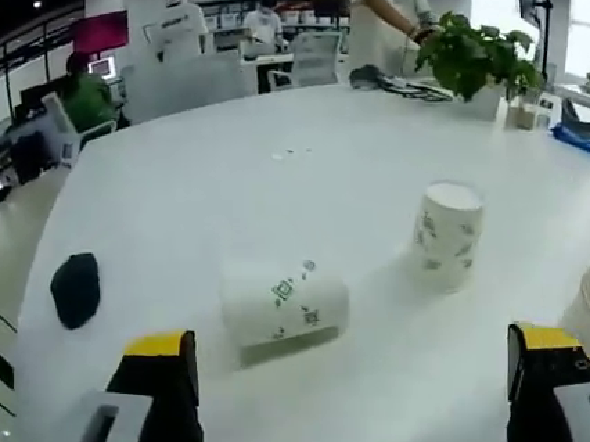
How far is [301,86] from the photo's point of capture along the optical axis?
224.5 cm

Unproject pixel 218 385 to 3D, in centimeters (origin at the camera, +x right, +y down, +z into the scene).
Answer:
(-6.2, 12.1, 18.8)

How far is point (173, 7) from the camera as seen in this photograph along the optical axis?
1.680 m

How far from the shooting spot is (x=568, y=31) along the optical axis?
2.526m

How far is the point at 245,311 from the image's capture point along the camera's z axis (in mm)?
180

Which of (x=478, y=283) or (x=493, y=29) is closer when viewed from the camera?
(x=478, y=283)

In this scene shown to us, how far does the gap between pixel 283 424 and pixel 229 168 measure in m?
0.406

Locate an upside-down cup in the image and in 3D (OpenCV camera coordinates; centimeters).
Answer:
(448, 234), at (11.9, 1.3, 20.8)

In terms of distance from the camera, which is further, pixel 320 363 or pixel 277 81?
pixel 277 81

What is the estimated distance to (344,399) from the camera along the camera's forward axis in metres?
0.172

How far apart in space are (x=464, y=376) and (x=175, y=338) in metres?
0.190

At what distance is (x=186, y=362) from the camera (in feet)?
0.292

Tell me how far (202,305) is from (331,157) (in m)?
0.338

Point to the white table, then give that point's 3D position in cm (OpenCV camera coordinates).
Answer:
(248, 182), at (-7.1, -5.7, 43.9)

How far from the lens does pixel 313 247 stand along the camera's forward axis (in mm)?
307

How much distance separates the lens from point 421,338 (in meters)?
0.201

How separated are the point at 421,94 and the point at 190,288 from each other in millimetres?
958

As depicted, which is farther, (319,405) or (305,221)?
(305,221)

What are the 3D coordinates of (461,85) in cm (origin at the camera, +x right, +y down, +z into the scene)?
(44.7, -37.2, 64.4)

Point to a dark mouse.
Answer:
(75, 287)
